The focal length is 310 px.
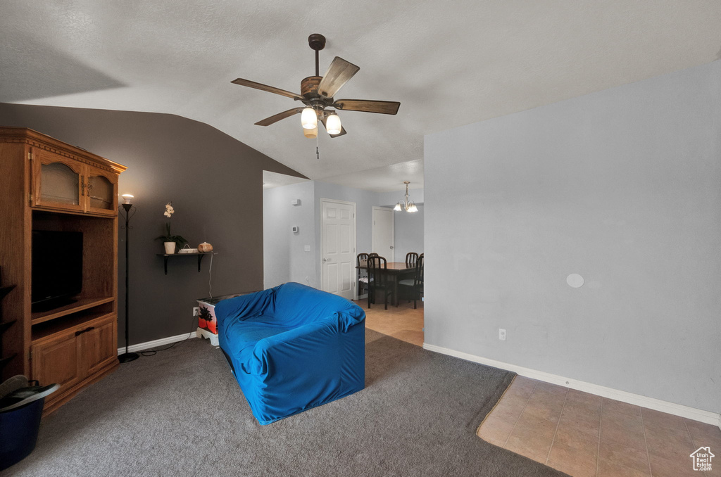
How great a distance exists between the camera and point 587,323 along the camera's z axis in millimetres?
2564

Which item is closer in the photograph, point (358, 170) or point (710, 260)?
point (710, 260)

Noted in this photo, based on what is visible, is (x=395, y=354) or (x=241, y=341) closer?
(x=241, y=341)

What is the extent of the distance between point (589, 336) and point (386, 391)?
1723mm

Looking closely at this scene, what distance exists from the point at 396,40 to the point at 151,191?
3.10m

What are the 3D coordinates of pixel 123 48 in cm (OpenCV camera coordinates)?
(-173, -139, 228)

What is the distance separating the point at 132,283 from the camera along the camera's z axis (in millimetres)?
3408

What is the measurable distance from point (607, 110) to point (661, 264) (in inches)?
49.2

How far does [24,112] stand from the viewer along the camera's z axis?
2867 millimetres

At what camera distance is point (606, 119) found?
2477mm

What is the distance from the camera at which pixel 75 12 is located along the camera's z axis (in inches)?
75.9

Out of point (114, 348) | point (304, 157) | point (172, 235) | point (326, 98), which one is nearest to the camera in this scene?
point (326, 98)

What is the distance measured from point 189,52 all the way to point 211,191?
198 centimetres

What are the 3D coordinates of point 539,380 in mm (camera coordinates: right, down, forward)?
(1591, 1259, 2764)

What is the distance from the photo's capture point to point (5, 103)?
279 cm

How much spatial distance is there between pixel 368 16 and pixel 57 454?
3.24m

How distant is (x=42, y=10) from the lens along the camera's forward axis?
6.20 feet

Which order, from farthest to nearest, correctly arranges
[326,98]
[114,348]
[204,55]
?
[114,348] → [204,55] → [326,98]

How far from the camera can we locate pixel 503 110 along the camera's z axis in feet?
9.43

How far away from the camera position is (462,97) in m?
2.78

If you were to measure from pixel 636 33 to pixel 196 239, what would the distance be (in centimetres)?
447

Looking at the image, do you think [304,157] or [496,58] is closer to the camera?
[496,58]

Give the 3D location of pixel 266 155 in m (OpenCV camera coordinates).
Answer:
(-1.42, -1.26, 4.69)
